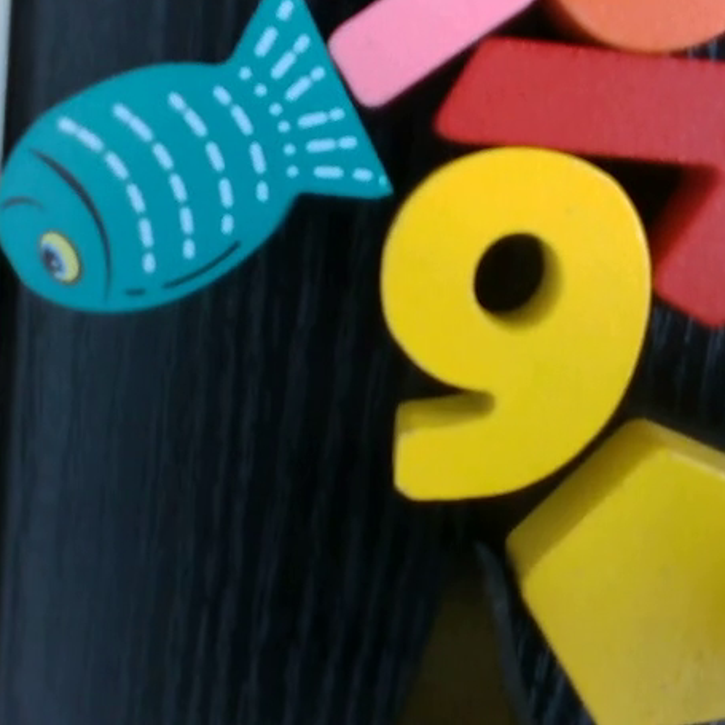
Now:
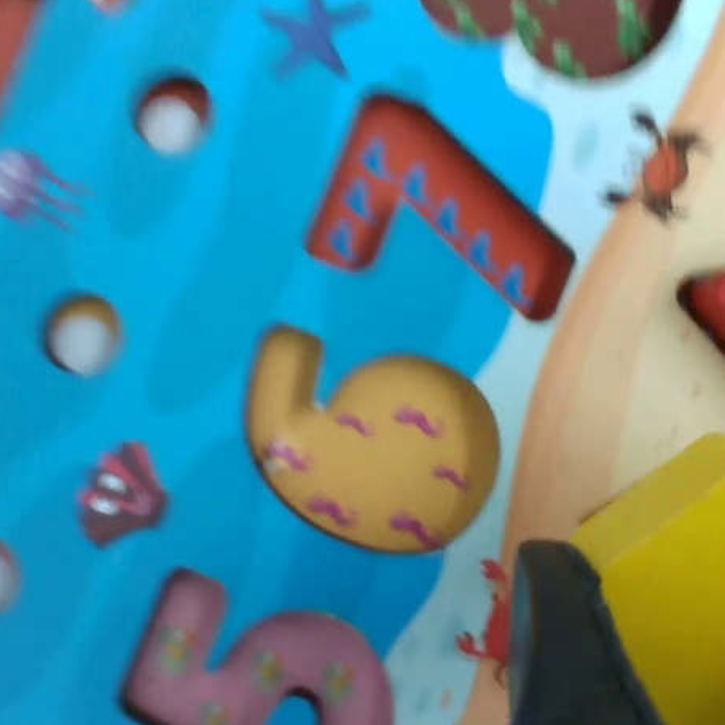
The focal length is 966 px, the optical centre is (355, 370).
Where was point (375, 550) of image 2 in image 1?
out of view
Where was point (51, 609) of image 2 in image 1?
out of view
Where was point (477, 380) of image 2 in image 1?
out of view
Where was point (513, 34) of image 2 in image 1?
out of view
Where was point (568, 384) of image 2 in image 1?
out of view
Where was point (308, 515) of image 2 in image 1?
out of view
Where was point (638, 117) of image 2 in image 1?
out of view
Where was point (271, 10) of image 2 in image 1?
out of view
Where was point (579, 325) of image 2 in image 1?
out of view
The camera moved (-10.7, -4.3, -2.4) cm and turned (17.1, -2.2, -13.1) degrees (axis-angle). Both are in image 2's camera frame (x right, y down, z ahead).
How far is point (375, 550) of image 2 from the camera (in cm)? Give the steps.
In image 1: out of view, so can't triangulate
Depth by eye ≈ 14.0 cm
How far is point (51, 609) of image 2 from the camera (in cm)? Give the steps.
In image 1: out of view, so can't triangulate
Depth by eye ≈ 14.1 cm
